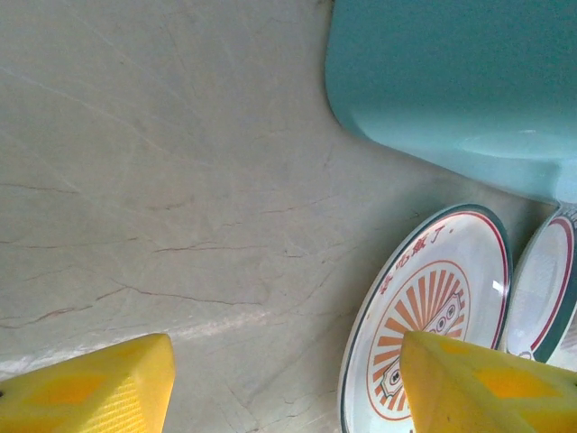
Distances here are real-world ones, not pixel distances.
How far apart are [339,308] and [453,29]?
0.450ft

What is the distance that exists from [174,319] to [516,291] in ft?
0.926

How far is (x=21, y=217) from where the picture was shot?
10.2 centimetres

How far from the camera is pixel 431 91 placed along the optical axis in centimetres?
11.6

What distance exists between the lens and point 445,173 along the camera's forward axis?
8.78 inches

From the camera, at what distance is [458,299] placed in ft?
0.852

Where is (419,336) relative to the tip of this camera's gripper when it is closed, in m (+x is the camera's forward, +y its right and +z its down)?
(-0.008, 0.032, -0.007)

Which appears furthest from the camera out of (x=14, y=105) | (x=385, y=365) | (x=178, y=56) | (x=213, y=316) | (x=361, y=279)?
(x=385, y=365)

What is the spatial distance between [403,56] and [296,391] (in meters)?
0.162

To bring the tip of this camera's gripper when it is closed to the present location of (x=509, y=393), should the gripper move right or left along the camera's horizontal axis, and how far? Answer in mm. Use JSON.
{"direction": "right", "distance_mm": 45}

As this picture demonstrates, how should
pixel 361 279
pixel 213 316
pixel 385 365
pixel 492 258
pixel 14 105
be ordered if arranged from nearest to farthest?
pixel 14 105 → pixel 213 316 → pixel 361 279 → pixel 385 365 → pixel 492 258

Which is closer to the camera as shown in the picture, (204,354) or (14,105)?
(14,105)

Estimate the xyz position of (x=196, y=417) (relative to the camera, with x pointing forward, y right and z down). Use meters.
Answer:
(0.151, -0.037, 0.086)

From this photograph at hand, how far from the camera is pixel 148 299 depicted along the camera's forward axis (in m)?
0.129

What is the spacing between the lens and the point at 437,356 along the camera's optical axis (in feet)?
0.242

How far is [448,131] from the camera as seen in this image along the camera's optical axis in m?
0.118

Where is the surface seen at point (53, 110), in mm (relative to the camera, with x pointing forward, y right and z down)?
(102, -67, -31)

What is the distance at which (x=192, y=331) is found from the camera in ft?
0.464

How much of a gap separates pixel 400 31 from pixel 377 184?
83 millimetres

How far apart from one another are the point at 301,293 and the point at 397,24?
0.390ft

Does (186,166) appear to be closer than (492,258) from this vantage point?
Yes

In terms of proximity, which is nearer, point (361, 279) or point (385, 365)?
point (361, 279)

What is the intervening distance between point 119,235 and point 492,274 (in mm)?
269

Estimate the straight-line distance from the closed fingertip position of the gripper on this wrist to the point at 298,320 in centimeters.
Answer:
8.3

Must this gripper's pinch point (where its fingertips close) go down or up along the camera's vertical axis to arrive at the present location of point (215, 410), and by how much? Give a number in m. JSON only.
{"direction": "down", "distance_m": 0.050}

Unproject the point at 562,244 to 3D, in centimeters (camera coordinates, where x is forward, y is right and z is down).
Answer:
(34.6, 27.6, 2.7)

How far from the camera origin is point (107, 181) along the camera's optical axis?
0.373ft
